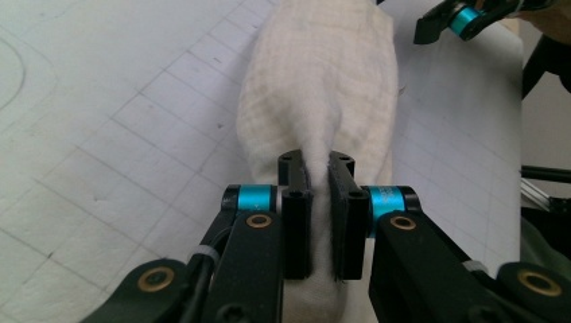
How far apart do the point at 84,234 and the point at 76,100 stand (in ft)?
0.211

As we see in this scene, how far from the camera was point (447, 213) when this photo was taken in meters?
0.187

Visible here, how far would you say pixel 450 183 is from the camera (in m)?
0.198

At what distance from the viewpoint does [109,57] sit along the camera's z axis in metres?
0.152

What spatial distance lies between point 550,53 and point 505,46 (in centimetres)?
3.8

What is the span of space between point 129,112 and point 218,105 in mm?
44

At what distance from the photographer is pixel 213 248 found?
0.226 ft

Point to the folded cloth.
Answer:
(323, 86)

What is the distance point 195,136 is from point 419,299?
12.6 centimetres

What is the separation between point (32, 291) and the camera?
0.340 feet

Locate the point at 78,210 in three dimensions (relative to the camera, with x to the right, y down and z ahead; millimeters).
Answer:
(-85, 20, 118)

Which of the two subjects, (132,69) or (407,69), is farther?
(407,69)

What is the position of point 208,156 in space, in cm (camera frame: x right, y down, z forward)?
(-3.9, -0.2, 14.8)

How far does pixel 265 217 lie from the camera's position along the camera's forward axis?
7.1cm

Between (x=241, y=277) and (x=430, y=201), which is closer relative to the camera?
(x=241, y=277)

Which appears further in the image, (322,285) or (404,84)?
(404,84)

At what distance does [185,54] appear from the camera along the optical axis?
0.555 ft

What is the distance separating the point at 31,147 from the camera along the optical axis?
0.401 ft
